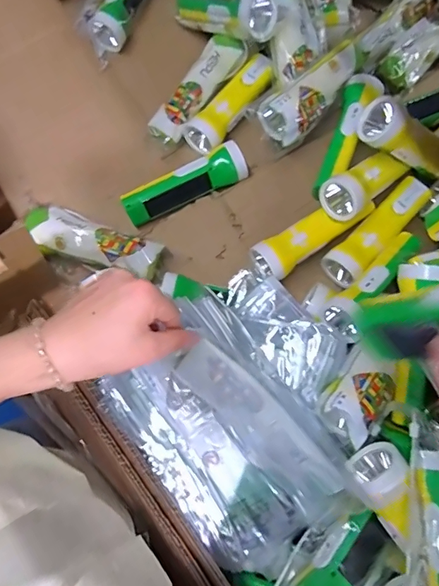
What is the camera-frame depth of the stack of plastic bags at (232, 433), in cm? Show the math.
Edges: (175, 299), (345, 516)
True span parallel to the image plane: about 25.6 cm
Span in pixels = sqrt((345 - 175)^2 + (516 - 299)^2) = 276 px
Focal length: about 430 px
Depth = focal length * true span / span in pixels = 430 * 25.6 / 276 = 39.9 cm
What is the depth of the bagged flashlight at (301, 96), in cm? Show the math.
Edges: (259, 125), (356, 54)
True span parallel to the image plane: about 15.6 cm
Span in pixels = sqrt((356 - 259)^2 + (125 - 54)^2) = 120 px
Depth = focal length * true span / span in pixels = 430 * 15.6 / 120 = 55.9 cm
